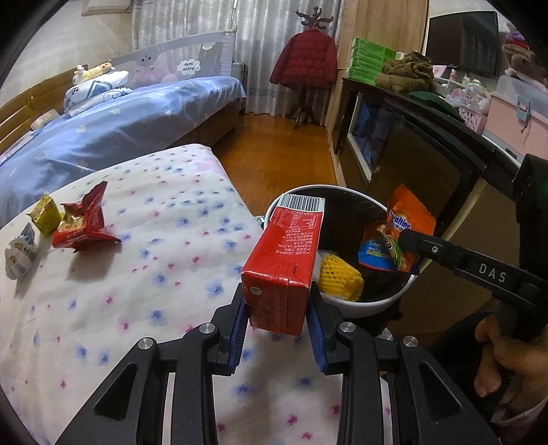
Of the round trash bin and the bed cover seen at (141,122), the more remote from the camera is the bed cover.
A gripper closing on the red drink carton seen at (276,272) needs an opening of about 3 centimetres.
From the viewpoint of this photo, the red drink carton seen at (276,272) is 9 centimetres away.
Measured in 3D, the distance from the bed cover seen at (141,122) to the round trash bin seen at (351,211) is 69 centimetres.
